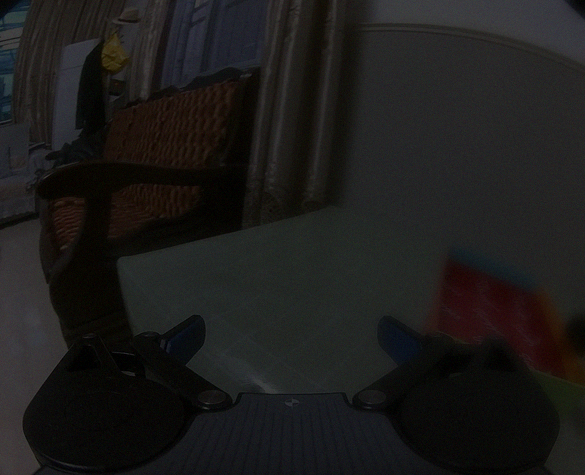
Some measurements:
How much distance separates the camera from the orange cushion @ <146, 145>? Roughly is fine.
~1.03 m

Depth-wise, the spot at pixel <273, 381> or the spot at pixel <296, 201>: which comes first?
the spot at pixel <273, 381>

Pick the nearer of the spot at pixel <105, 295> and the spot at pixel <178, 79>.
the spot at pixel <105, 295>

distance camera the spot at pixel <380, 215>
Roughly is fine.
~0.66 m

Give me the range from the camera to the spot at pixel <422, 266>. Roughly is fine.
~0.40 m

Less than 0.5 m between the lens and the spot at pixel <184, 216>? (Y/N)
N

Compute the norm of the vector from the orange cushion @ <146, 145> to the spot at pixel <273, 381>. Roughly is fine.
~1.21 m

